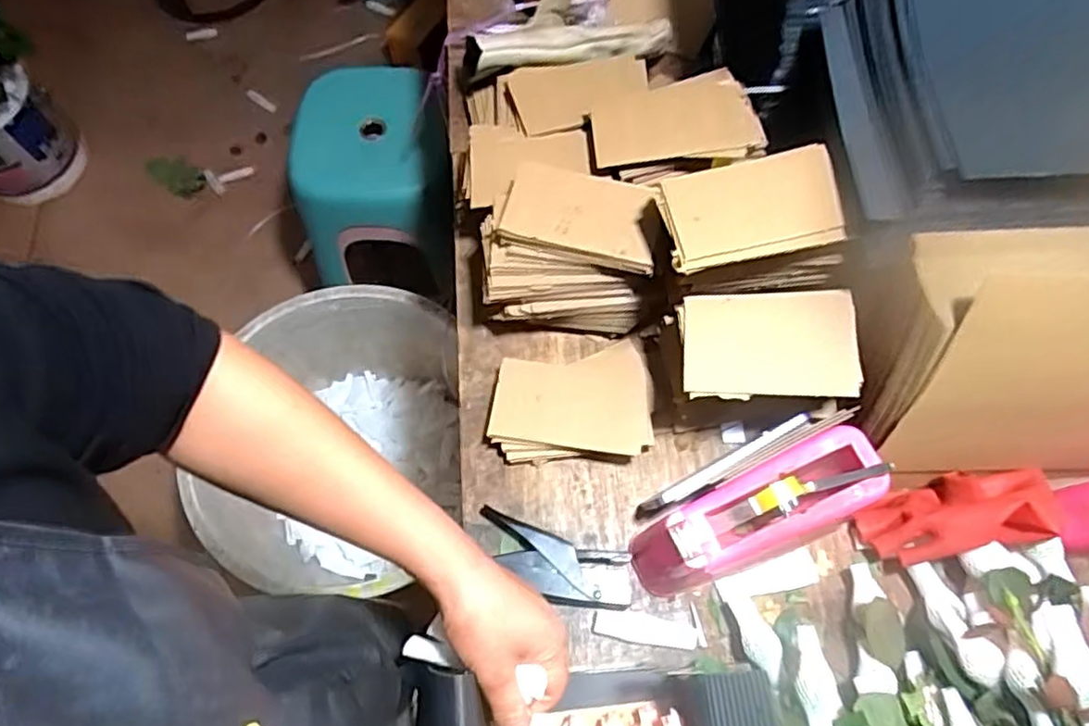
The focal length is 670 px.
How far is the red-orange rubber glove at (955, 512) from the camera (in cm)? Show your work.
Edge pixels: (854, 533), (1055, 497)
Real span ≈ 17.8 cm
Span in pixels = √((1055 − 854)² + (533 − 497)²) = 204 px
Depth = focal length × real span ÷ span in pixels = 670 × 17.8 ÷ 204 = 58.5 cm
